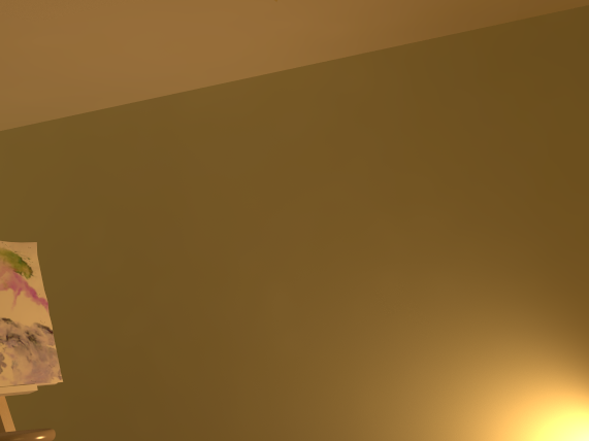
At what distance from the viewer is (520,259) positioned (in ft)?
15.2

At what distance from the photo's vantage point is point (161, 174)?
221 inches

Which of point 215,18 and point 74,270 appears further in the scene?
point 74,270

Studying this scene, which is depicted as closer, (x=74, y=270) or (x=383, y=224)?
(x=383, y=224)

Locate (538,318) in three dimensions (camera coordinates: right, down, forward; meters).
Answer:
(1.24, 0.50, 4.55)

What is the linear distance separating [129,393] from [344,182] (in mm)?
1825

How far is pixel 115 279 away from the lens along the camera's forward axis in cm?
568

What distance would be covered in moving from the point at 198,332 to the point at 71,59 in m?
1.67

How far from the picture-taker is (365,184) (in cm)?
504

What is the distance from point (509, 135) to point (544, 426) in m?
1.51

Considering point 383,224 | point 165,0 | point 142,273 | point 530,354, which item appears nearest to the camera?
point 165,0

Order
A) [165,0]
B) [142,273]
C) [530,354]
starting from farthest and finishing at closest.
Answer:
[142,273]
[530,354]
[165,0]

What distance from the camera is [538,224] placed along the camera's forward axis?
15.1 feet

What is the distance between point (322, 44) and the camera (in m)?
4.95

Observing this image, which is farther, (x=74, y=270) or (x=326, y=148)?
(x=74, y=270)

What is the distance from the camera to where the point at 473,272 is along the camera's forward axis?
15.5 ft

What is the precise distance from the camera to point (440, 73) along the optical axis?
194 inches

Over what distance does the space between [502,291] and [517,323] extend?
18 centimetres

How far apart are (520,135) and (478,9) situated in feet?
2.21

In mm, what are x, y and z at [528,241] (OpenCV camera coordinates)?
(1201, 107, 4611)

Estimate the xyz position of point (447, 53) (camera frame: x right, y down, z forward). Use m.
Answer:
(0.82, -0.90, 4.91)

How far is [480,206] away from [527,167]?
32 centimetres

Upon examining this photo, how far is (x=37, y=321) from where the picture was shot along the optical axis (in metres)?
4.53
